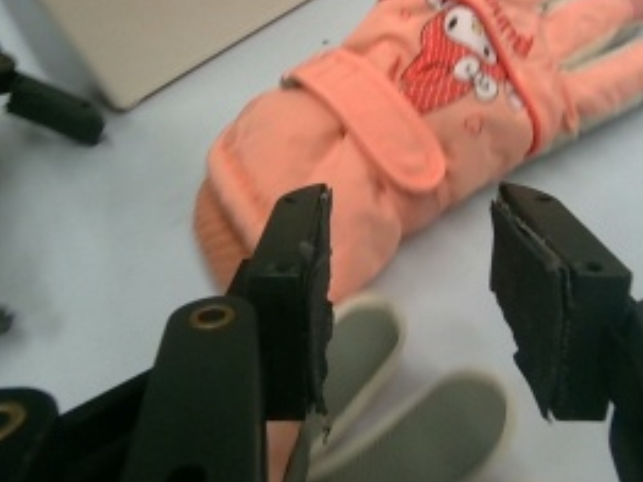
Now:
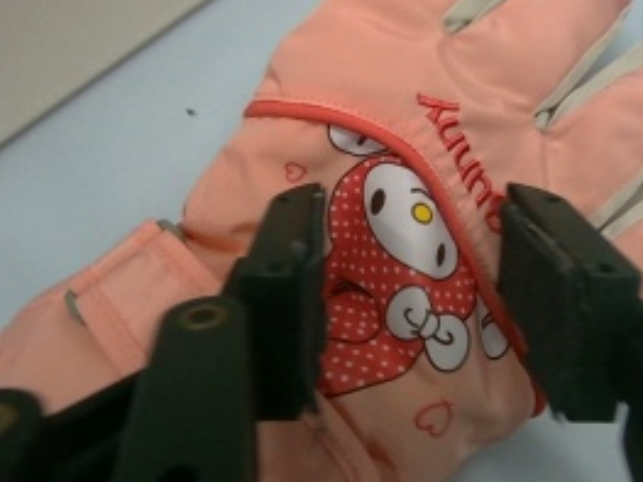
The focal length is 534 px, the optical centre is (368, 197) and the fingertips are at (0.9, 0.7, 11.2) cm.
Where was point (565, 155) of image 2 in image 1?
[553, 27]
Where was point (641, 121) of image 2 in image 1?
[598, 12]
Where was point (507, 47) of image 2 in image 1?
out of view
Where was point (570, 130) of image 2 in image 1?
[556, 16]
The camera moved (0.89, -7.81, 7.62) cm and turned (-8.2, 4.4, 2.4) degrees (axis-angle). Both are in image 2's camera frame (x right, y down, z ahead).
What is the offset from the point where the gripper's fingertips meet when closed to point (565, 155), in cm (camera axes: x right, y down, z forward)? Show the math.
Same point in image 1: (553, 27)
Lens distortion: small
Without the rotation = (553, 27) rotated by (8.2, -4.4, -2.4) degrees = (508, -64)
Parallax in y = -64 - 155 = -219 px
Pixels from centre = -64 - 197 = -261 px
Depth = (focal length * move down - pixels from centre * move ahead) / parallax = (534 * (-7.81) - (-261) * 7.62) / (-219) = (-4170.54 - (-1988.82)) / (-219) = -2181.72 / (-219) = 10.0 cm
Right of the camera = (x - centre x) * depth / focal length = (565 - 368) * 10.0 / 534 = 3.7 cm
Down from the camera = (y - centre y) * depth / focal length = (155 - 197) * 10.0 / 534 = -0.8 cm
From the fingertips = (right, down, depth) - fingertips = (3.7, -0.8, 10.0) - (0.9, 0.7, 11.2) = (2.8, -1.5, -1.2) cm
If I closed now, would that point be between the fingertips? maybe
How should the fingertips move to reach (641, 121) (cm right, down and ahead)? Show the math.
Same point in image 1: (598, 12)
Lens distortion: small
Without the rotation = (598, 12) rotated by (8.2, -4.4, -2.4) degrees = (554, -81)
Parallax in y = -81 - 121 = -202 px
Pixels from centre = -81 - 197 = -278 px
Depth = (focal length * move down - pixels from centre * move ahead) / parallax = (534 * (-7.81) - (-278) * 7.62) / (-202) = (-4170.54 - (-2118.36)) / (-202) = -2052.18 / (-202) = 10.2 cm
Right of the camera = (x - centre x) * depth / focal length = (641 - 368) * 10.2 / 534 = 5.2 cm
Down from the camera = (y - centre y) * depth / focal length = (121 - 197) * 10.2 / 534 = -1.5 cm
From the fingertips = (right, down, depth) - fingertips = (5.2, -1.5, 10.2) - (0.9, 0.7, 11.2) = (4.3, -2.2, -1.0) cm
If I closed now, would that point be between the fingertips? no
